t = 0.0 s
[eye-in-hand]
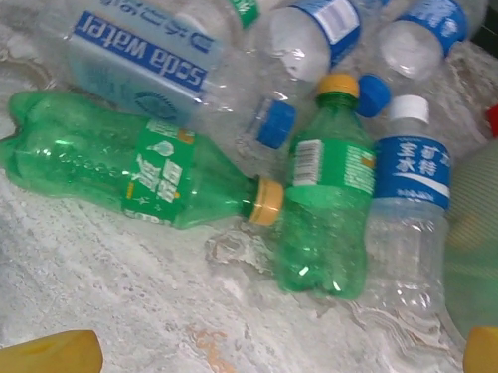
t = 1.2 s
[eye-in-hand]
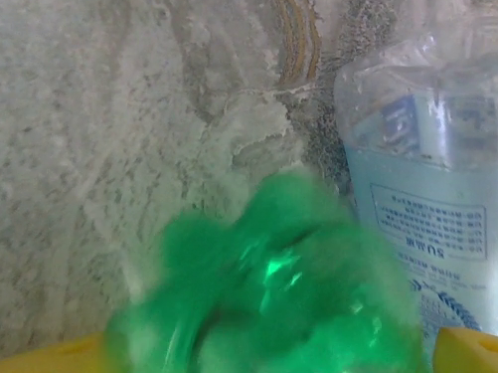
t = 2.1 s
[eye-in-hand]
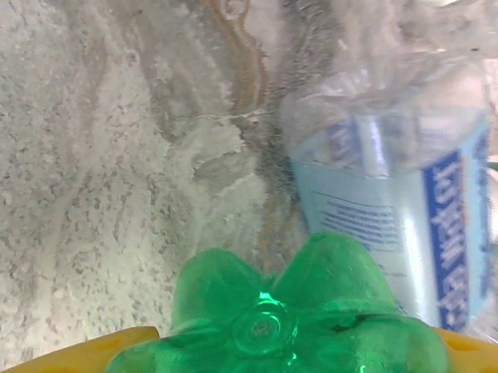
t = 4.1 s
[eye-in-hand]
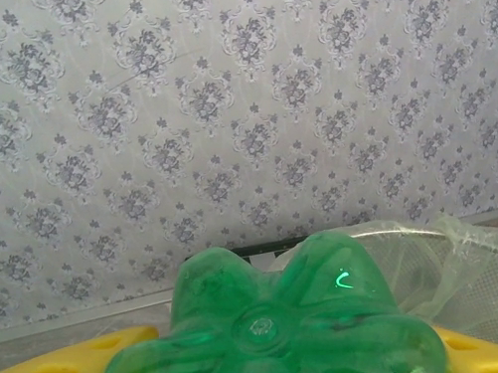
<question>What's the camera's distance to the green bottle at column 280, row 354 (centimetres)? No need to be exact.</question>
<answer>approximately 7 centimetres</answer>
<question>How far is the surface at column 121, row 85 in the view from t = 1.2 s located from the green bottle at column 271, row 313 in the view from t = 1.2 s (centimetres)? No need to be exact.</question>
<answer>approximately 7 centimetres</answer>
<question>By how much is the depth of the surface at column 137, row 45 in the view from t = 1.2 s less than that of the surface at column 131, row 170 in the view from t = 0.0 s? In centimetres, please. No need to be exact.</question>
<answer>13 centimetres</answer>
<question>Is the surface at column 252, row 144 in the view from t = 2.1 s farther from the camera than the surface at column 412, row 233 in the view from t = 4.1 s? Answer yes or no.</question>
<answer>no</answer>
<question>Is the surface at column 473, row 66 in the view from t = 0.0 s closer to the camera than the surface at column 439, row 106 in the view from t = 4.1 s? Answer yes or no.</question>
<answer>yes</answer>
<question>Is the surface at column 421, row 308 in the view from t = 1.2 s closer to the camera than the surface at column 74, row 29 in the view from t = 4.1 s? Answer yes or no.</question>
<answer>yes</answer>
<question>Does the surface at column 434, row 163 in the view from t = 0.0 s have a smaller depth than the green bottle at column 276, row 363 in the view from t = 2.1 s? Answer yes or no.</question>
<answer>no</answer>
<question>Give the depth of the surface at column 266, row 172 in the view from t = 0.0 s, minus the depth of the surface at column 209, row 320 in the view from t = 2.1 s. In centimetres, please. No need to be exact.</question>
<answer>23 centimetres</answer>
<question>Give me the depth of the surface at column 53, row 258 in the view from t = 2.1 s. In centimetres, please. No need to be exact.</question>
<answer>approximately 11 centimetres</answer>
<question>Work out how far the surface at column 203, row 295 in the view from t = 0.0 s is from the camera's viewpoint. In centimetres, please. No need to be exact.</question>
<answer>approximately 27 centimetres</answer>
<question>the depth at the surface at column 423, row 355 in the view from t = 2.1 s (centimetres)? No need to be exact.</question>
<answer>approximately 6 centimetres</answer>
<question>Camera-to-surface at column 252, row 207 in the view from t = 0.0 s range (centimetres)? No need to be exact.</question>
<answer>approximately 25 centimetres</answer>
